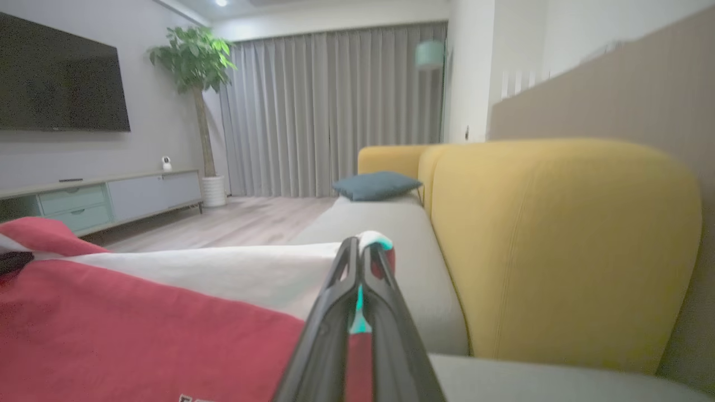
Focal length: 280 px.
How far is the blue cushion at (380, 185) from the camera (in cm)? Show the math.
Actual span ~ 50.4 cm
Edges: (338, 192), (416, 180)
Span in the image = sqrt((416 - 338)**2 + (192 - 180)**2) = 79 px
Distance = focal length * actual span / span in the image = 280 * 50.4 / 79 = 178.6 cm
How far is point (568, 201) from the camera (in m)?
0.406
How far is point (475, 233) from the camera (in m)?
0.591
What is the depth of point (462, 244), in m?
0.694
